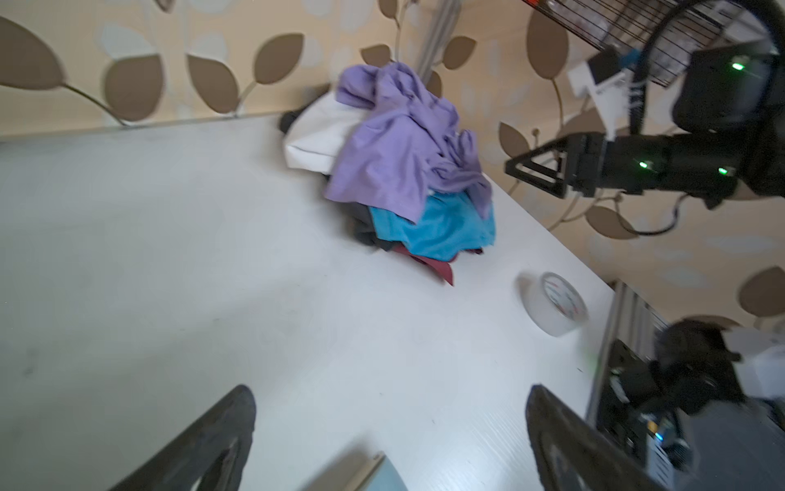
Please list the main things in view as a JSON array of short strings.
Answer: ["pile of fabric items", "roll of tape", "white table", "robot arm with gripper", "leaf-patterned curtain", "dark gripper fingers", "partly visible object at the bottom edge"]
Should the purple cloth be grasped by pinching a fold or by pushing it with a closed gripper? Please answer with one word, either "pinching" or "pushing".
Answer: Pinching
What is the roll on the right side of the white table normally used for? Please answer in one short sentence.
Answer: It is adhesive tape, normally used for sticking things together or sealing packages.
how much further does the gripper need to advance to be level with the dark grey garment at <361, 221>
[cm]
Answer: 31.9
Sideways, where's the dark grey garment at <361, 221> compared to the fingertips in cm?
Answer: 4.2 to the left
